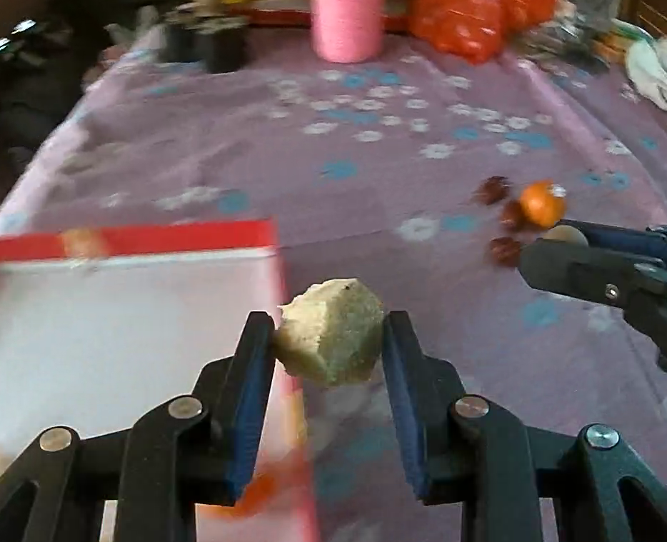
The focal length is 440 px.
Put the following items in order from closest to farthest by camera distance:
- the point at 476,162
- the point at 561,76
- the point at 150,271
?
the point at 150,271 < the point at 476,162 < the point at 561,76

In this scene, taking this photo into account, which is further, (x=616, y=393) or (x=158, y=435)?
(x=616, y=393)

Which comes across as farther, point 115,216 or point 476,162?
point 476,162

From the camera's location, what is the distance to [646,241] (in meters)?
0.143

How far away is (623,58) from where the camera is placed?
488mm

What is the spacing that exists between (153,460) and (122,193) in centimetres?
29.7

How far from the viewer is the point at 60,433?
6.9 centimetres

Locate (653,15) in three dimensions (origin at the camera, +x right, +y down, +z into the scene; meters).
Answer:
(1.078, -0.791, 0.979)

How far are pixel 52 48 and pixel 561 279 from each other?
1562 mm

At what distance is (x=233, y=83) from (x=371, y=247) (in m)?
0.271

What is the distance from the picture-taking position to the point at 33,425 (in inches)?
7.21

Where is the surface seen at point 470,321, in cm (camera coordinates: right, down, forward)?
(7.9, 3.1, 24.8)

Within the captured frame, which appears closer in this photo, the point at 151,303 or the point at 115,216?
the point at 151,303

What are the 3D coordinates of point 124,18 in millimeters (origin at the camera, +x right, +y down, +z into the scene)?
(-752, -876, 1250)

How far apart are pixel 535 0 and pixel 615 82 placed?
15.8 cm

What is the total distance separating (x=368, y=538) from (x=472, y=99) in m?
0.404

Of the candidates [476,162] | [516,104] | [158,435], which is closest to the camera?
[158,435]

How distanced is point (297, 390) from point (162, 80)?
0.402 m

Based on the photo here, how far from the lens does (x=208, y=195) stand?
12.48 inches

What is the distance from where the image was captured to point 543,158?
0.354m

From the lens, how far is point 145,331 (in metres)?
0.230

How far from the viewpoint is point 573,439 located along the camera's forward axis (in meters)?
0.075

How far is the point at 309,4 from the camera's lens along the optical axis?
51.3cm
